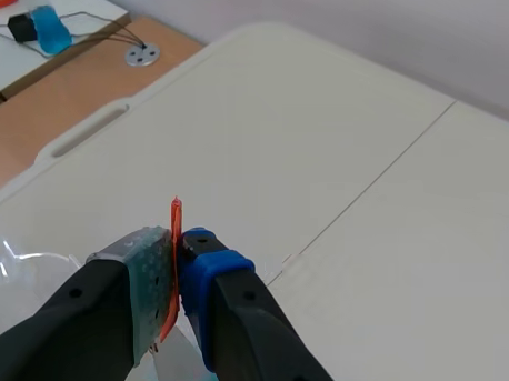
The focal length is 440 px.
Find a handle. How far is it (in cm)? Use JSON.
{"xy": [108, 113], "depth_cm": 49.9}
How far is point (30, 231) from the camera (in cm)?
40.9
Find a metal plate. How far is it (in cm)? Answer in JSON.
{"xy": [138, 56], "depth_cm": 90.5}
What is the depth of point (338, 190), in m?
0.393
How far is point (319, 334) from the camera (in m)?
0.325
